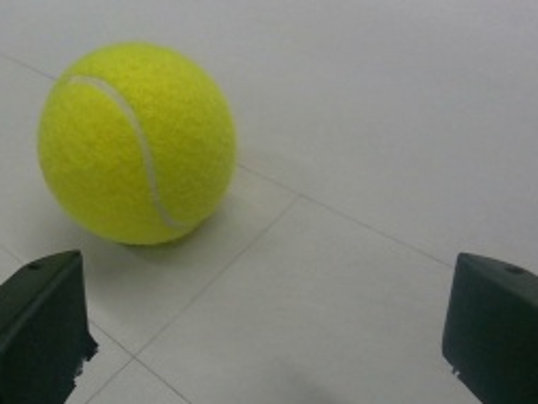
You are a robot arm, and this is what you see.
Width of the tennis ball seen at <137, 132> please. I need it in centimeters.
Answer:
6.1 cm
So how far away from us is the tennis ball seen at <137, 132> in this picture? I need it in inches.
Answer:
5.2 in
